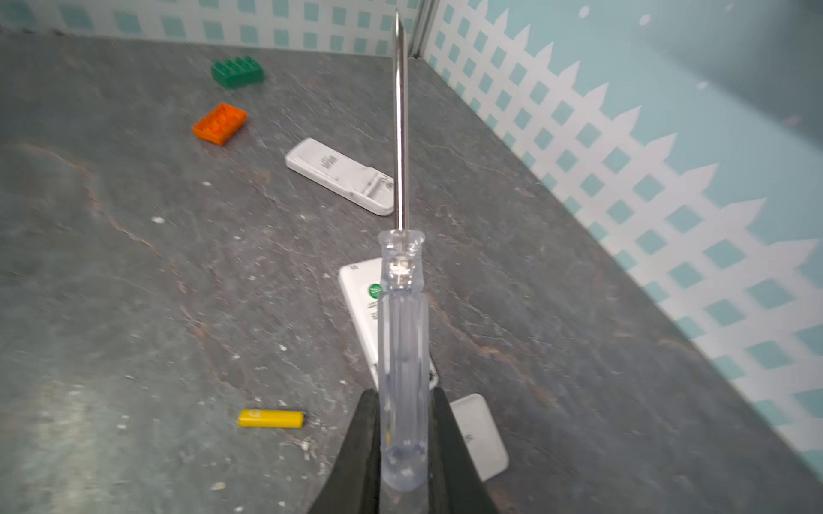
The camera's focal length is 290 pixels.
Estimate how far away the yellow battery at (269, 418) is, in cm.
19.9
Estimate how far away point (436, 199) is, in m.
0.413
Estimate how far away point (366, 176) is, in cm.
37.3
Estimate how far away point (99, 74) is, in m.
0.365
